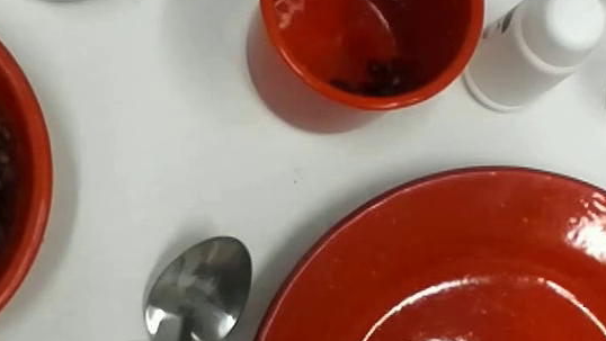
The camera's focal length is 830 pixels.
- From the camera's point of view, is the surface at (531, 23) more than 81 centimetres away? Format: JSON
- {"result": false}
- Give me the depth of the surface at (371, 326). I need it in cm. Format: JSON
- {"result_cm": 39.2}
- Guess how far the surface at (578, 164) is from the lens. I need it in cm. Format: JSON
- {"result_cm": 44.0}
- Measure the surface at (371, 326) to the surface at (531, 23), straight line. I need it in cm. Format: JSON
- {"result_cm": 15.4}
- Depth estimate for the surface at (54, 266), please. I need it in cm. Format: JSON
- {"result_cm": 37.3}
- Along the viewing direction, how far away is the surface at (33, 285), in cm? Format: JSON
- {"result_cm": 37.0}
